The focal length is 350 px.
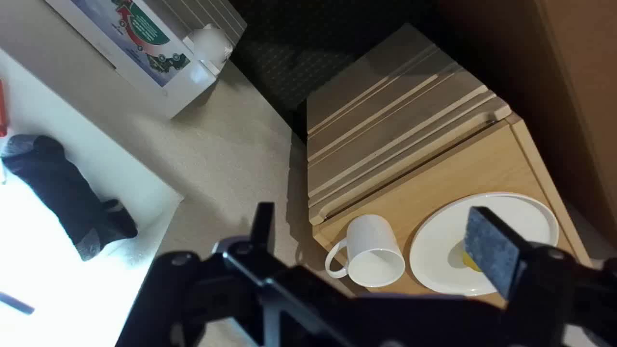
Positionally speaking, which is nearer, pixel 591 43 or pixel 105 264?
pixel 591 43

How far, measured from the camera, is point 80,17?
61.0 centimetres

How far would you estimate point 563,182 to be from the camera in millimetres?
914

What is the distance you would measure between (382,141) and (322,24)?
601 mm

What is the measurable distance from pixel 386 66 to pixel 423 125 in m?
0.342

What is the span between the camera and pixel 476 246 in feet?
0.503

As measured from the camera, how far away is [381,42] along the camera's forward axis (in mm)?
1082

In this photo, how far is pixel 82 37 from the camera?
645 mm

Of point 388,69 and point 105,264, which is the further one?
point 388,69

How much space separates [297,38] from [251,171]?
1.737ft

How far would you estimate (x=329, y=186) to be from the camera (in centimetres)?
72.5

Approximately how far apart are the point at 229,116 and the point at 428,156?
546mm

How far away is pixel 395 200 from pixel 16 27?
0.667 meters

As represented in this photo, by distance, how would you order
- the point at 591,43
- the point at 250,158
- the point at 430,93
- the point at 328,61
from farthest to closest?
the point at 328,61 > the point at 250,158 > the point at 430,93 > the point at 591,43

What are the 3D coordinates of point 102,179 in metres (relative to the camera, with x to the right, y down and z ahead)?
(-0.345, 0.007, 0.591)

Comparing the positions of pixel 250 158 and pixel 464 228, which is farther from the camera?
pixel 250 158

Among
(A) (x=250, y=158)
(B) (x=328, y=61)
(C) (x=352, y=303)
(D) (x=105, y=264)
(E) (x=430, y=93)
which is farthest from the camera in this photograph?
(B) (x=328, y=61)

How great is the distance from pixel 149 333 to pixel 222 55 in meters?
0.675

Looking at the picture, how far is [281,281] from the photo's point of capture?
9.2cm

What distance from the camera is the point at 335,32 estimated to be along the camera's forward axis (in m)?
1.139

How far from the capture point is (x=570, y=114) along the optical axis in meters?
0.595

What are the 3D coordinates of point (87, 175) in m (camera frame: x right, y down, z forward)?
(-0.370, 0.000, 0.591)

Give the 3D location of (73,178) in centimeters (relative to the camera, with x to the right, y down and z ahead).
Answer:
(-36.5, 0.5, 54.8)
